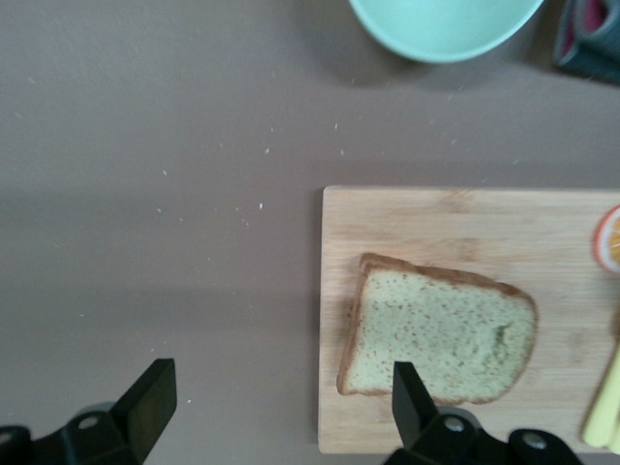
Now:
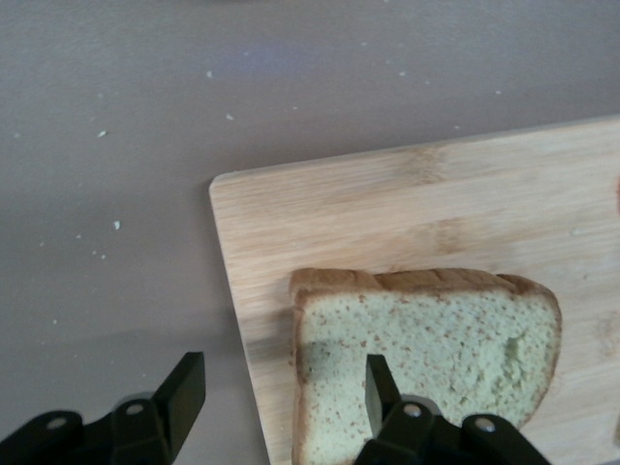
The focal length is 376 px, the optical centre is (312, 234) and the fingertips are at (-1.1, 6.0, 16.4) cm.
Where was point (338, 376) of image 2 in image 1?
[380, 326]
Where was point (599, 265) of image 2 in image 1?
[574, 291]
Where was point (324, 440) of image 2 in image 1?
[362, 369]
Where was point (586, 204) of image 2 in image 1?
[568, 245]
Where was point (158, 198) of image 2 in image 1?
[289, 193]
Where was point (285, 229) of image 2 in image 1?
[363, 225]
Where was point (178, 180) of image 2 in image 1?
[304, 185]
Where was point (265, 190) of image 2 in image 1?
[357, 199]
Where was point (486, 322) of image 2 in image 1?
[484, 310]
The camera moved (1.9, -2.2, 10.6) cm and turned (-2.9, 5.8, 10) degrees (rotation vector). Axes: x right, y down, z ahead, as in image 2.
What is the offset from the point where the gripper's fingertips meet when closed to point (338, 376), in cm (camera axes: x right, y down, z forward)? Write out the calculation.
In image 1: (380, 326)
Lens distortion: small
Without the rotation = (380, 326) rotated by (2.9, -5.8, -10) degrees = (354, 295)
Shift in y = 295 - 376 = -81 px
Pixels from centre = 295 - 234 = 61 px
Depth = (focal length * move down - pixels from centre * move ahead) / shift = (376 * (-2.2) - 61 * 10.6) / (-81) = (-827.2 - 646.6) / (-81) = -1473.8 / (-81) = 18.2 cm
Right of the camera = (x - centre x) * depth / focal length = (338 - 312) * 18.2 / 376 = 1.3 cm
Down from the camera = (y - centre y) * depth / focal length = (376 - 234) * 18.2 / 376 = 6.9 cm
Offset = (right, down, depth) - fingertips = (1.3, 6.9, 18.2) - (-1.1, 6.0, 16.4) = (2.4, 0.9, 1.8) cm
Between the fingers? no
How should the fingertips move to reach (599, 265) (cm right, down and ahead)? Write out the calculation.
In image 1: (574, 291)
Lens distortion: small
Without the rotation = (574, 291) rotated by (2.9, -5.8, -10) degrees = (524, 229)
Shift in x = 524 - 599 = -75 px
Pixels from centre = 524 - 312 = 212 px
Depth = (focal length * move right - pixels from centre * move ahead) / shift = (376 * 1.9 - 212 * 10.6) / (-75) = (714.4 - 2247.2) / (-75) = -1532.8 / (-75) = 20.4 cm
Right of the camera: about 15.7 cm
Down from the camera: about 1.8 cm
Offset = (right, down, depth) - fingertips = (15.7, 1.8, 20.4) - (-1.1, 6.0, 16.4) = (16.8, -4.2, 4.0) cm
Between the fingers? no
